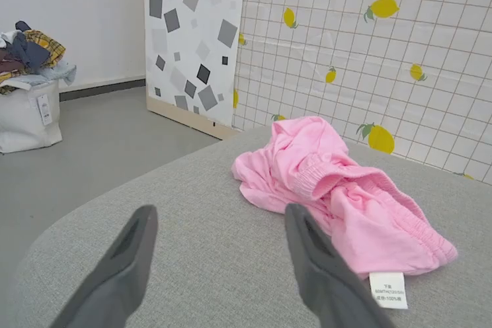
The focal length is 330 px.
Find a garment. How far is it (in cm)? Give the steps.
Position in the image: (302, 171)
Endpoints: (268, 144), (415, 274)
Size in the image = √((415 - 268)² + (274 - 144)²) = 196 px
True size ≈ 17.1 cm
Distance = focal length × true size / size in the image = 330 × 17.1 / 196 = 28.8 cm
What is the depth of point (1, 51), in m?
1.001
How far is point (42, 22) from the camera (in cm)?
144.4
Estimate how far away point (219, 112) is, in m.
1.289
